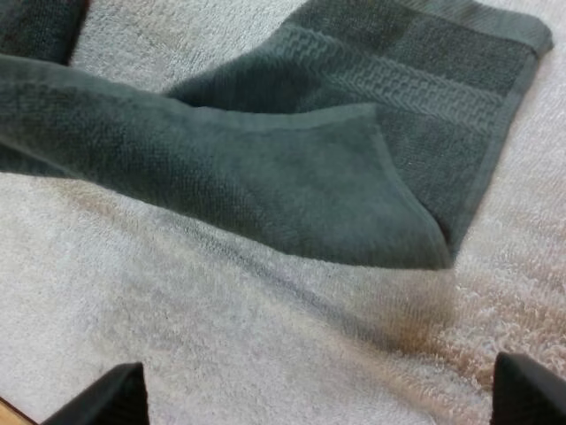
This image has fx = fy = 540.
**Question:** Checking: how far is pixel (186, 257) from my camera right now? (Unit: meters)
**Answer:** Roughly 0.347 m from the viewpoint.

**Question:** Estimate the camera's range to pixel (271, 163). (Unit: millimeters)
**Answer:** Depth: 327 mm.

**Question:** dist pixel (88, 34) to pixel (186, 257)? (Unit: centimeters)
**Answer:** It's about 18.3 cm.

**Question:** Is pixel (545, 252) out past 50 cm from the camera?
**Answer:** No.

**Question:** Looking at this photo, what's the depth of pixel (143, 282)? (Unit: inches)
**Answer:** About 13.9 in from the camera.

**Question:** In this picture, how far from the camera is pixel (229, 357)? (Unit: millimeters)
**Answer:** Somewhere near 329 mm.

